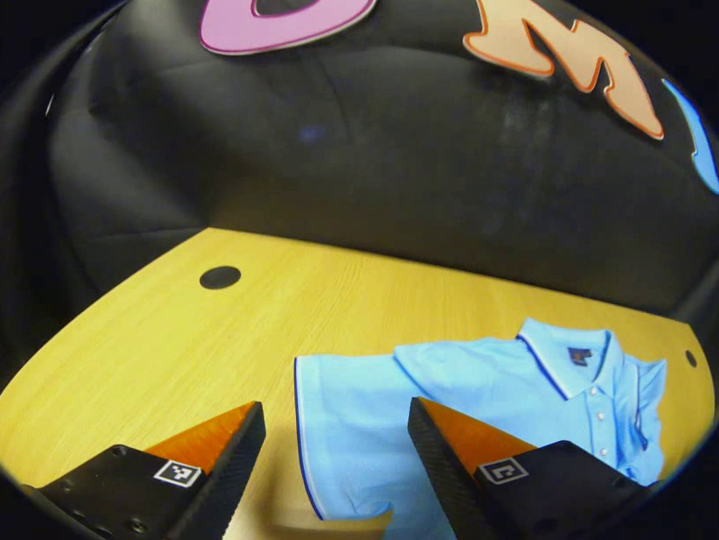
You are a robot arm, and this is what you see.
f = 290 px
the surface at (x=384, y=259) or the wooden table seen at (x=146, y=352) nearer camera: The wooden table seen at (x=146, y=352).
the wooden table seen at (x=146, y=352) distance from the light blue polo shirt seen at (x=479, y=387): 11.7 inches.
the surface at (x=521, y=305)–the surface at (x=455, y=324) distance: 4.4 inches.
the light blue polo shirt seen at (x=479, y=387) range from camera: 7.6 inches.
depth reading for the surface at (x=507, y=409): 6.6 inches.
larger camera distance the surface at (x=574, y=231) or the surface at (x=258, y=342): The surface at (x=574, y=231).
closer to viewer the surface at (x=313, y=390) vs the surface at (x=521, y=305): The surface at (x=313, y=390).
